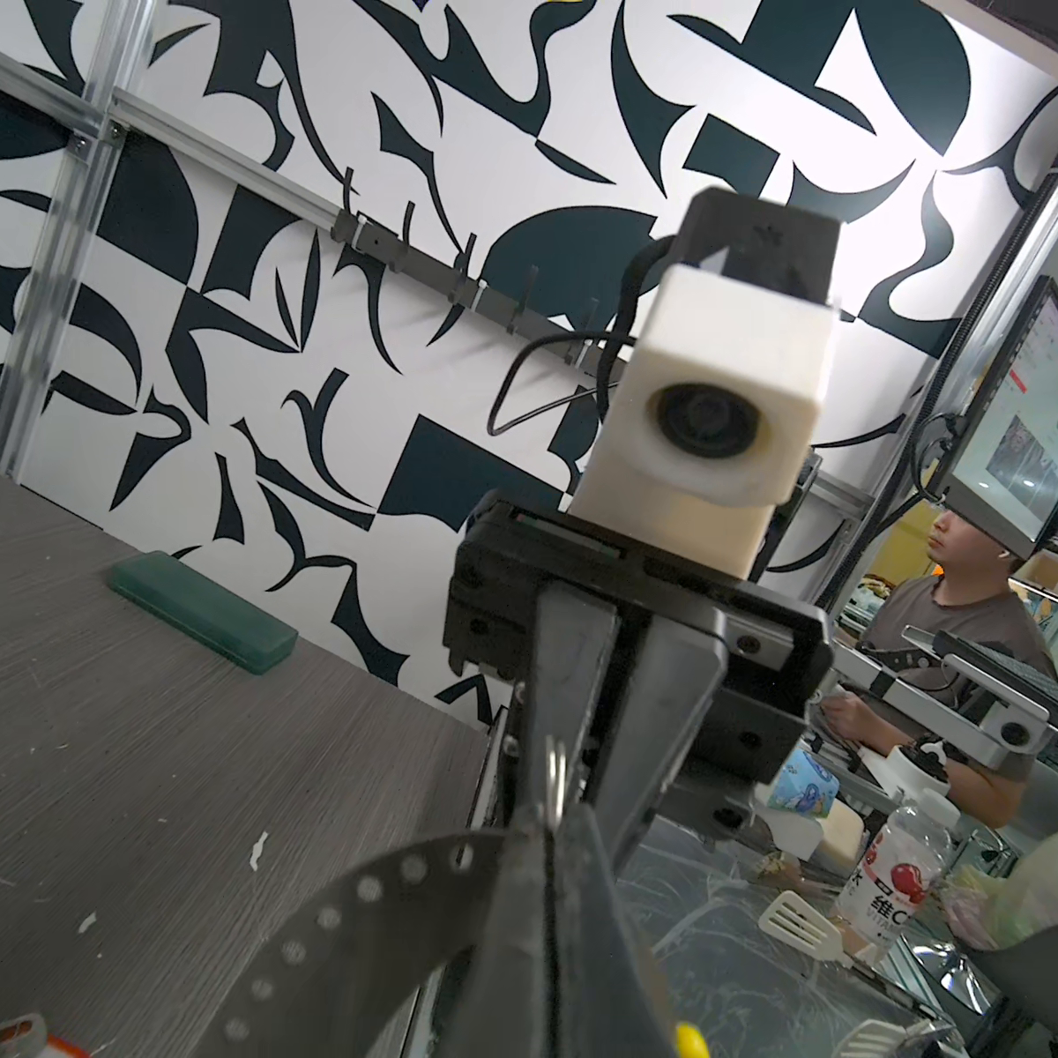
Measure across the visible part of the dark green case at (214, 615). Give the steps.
Actual size ~ 20.3 cm
Edge pixels: (122, 561), (284, 657)
Size in the image = sqrt((284 - 122)**2 + (657 - 561)**2) = 188 px
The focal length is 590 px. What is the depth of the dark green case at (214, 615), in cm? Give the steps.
Distance = focal length * actual size / size in the image = 590 * 20.3 / 188 = 63.7 cm
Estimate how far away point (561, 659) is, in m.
0.133
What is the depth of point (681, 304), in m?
0.100
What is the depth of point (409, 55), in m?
0.686
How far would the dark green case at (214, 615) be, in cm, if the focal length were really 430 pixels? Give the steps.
Distance = focal length * actual size / size in the image = 430 * 20.3 / 188 = 46.4 cm
